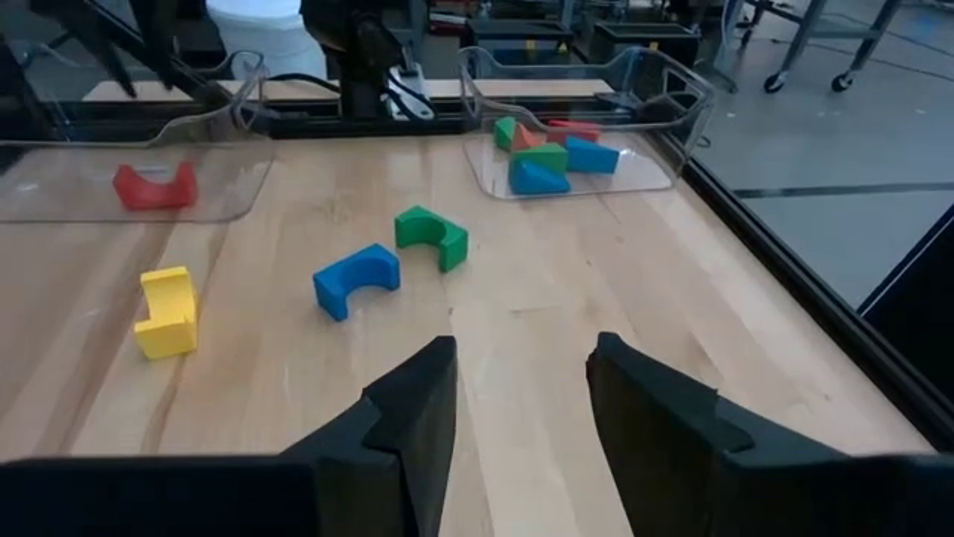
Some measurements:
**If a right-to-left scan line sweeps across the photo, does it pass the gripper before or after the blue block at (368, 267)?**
before

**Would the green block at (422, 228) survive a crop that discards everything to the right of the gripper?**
yes

